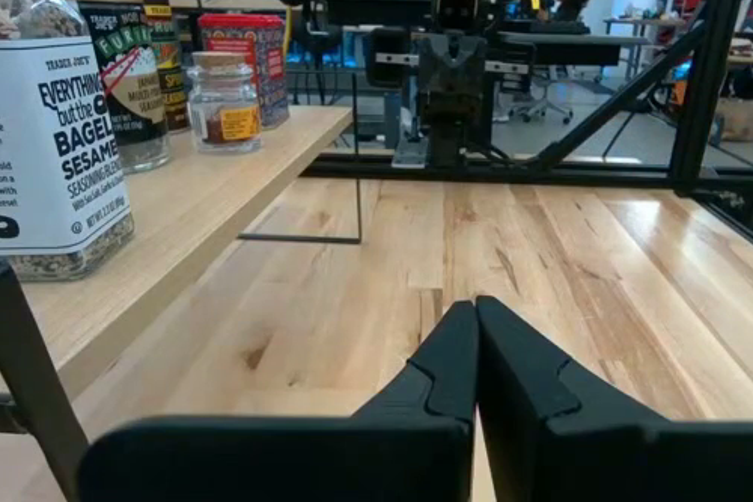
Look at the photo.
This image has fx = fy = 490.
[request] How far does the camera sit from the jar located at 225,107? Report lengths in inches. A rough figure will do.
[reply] 12 inches.
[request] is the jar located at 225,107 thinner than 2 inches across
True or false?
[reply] True.
